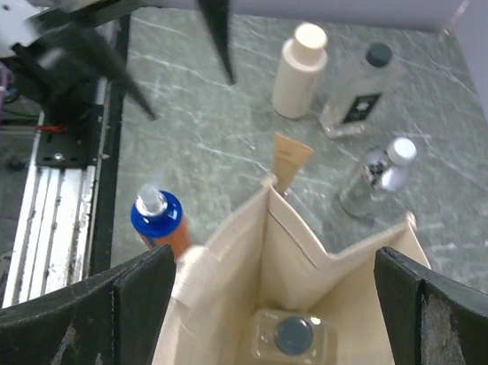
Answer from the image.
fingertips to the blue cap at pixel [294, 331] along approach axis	3.5 cm
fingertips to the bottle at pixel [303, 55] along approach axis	41.3 cm
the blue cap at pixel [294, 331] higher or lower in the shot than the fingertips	lower
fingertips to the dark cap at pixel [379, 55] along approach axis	38.3 cm
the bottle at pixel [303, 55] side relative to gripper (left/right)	right
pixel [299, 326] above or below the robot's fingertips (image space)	below
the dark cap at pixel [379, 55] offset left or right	right by 12.7 cm
